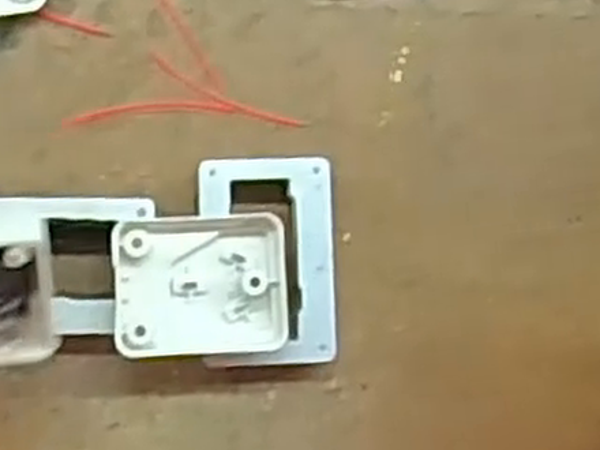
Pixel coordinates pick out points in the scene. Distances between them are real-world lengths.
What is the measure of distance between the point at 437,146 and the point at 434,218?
23mm

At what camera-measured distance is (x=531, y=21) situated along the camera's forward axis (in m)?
0.342

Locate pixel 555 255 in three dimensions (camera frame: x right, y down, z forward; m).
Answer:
(0.081, 0.009, 0.345)

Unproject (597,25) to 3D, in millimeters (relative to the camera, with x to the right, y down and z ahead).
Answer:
(97, -65, 346)

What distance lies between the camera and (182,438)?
12.91 inches

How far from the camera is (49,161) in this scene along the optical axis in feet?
1.070

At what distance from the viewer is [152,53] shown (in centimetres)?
32.9

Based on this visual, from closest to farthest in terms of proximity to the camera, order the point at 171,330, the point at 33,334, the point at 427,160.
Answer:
1. the point at 33,334
2. the point at 171,330
3. the point at 427,160

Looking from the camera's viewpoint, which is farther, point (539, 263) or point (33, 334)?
point (539, 263)

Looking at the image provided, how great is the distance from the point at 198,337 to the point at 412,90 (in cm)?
10.4

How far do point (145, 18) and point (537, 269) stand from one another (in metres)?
0.147

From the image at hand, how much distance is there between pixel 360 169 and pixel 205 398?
8.5cm

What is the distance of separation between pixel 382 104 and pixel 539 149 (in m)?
0.053

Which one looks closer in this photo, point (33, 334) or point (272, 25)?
point (33, 334)

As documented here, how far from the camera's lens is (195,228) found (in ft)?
1.013

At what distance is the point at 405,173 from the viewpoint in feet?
1.111

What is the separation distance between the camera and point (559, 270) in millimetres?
345

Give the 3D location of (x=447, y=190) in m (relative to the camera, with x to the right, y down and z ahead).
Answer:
(0.047, -0.011, 0.342)

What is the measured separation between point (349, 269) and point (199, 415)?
2.51 inches

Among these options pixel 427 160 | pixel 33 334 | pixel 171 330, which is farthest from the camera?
pixel 427 160

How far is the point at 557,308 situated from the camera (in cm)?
34.4

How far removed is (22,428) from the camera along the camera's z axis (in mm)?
324

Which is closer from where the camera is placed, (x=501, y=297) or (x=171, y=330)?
(x=171, y=330)
